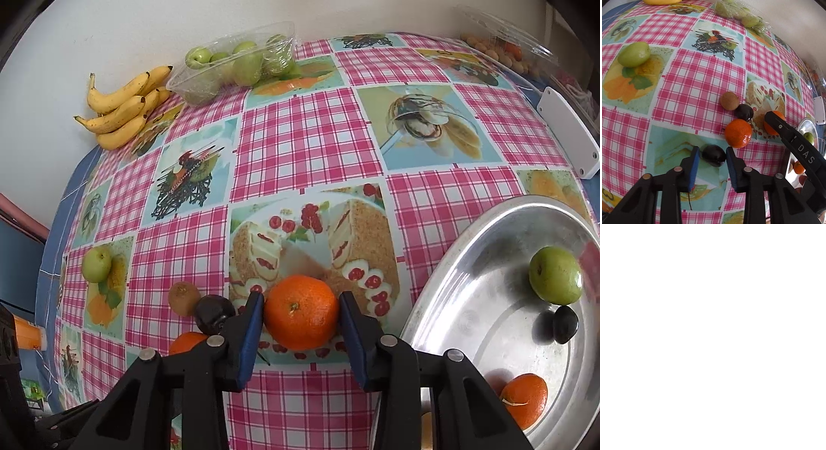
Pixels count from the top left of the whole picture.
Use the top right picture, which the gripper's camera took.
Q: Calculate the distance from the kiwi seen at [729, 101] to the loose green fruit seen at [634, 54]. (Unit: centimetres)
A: 14.3 cm.
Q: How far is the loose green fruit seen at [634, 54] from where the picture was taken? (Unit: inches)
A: 3.7 in.
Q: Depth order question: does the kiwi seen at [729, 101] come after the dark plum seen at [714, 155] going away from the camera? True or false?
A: True.
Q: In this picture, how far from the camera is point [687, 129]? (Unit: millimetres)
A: 125 mm.
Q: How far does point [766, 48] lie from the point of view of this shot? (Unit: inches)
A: 9.0 in.
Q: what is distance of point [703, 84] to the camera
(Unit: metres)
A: 0.146 m.
